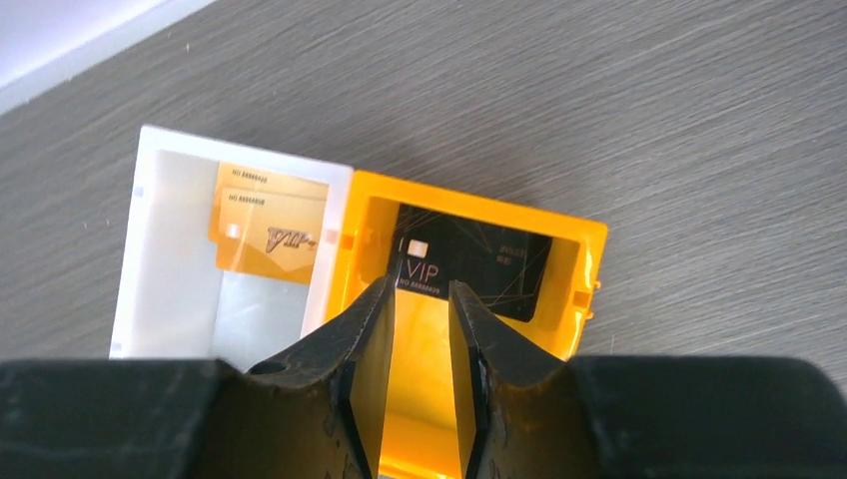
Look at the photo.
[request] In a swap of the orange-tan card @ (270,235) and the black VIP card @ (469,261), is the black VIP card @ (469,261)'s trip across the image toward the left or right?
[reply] Left.
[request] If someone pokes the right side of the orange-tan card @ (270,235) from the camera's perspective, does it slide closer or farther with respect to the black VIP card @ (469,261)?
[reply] Farther.
